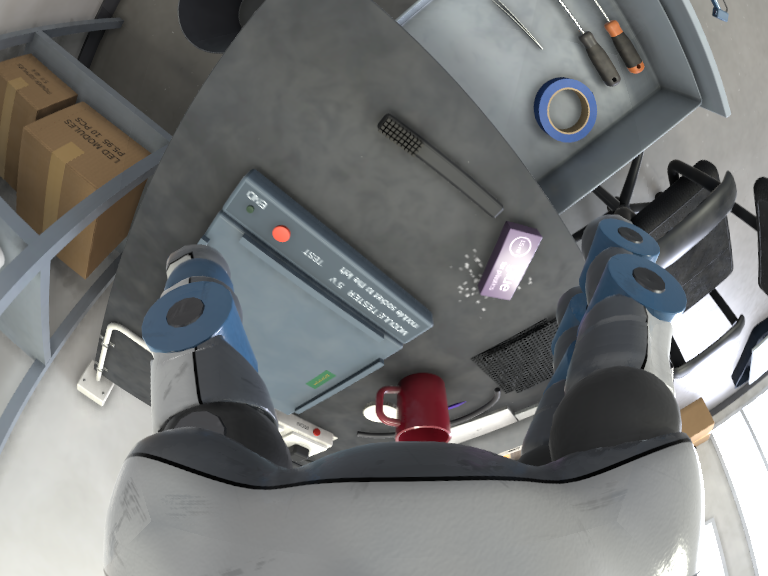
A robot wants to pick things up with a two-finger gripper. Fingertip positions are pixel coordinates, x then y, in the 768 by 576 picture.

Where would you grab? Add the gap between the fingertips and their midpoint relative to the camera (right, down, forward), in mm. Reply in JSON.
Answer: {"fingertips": [[472, 250], [540, 265]], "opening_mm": 87, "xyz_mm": [139, -34, 368]}

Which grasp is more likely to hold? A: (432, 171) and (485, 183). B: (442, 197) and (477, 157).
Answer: B

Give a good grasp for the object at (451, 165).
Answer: [[431, 180], [459, 150]]

